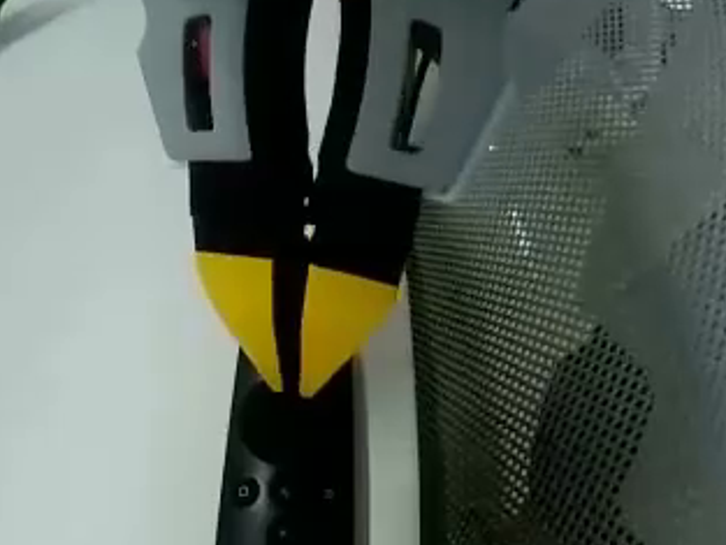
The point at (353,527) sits 5 inches from the camera.
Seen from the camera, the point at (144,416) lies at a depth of 6 inches.
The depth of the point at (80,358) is 6 inches.
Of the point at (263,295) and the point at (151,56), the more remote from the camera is the point at (263,295).
